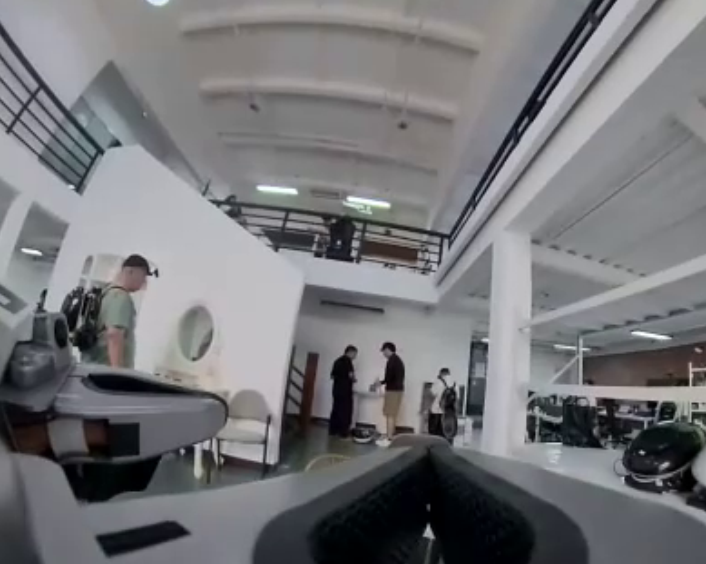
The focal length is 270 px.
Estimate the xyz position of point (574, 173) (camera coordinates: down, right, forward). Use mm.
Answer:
(-649, 1164, 1139)

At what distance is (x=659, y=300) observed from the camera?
2.213ft

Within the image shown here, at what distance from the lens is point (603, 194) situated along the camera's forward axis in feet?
4.719

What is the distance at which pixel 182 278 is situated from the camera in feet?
9.234

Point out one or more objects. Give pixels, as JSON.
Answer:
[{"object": "hall", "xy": [365, 388]}]

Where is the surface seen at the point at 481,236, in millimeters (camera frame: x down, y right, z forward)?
(-447, 1171, 2335)

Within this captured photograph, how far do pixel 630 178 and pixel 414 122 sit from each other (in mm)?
4495

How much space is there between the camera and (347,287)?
13.711 ft

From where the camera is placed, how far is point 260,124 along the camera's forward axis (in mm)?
5780

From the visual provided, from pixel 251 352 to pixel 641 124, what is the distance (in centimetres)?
327.6

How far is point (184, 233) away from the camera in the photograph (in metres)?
2.943

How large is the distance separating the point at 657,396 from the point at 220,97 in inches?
287.34

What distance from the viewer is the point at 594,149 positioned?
95.3 cm

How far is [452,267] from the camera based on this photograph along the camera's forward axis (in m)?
3.312

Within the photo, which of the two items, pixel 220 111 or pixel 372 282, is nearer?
pixel 372 282

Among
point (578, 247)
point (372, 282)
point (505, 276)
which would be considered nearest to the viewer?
point (505, 276)

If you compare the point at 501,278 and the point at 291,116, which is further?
the point at 291,116

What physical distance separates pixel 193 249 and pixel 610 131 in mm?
3533
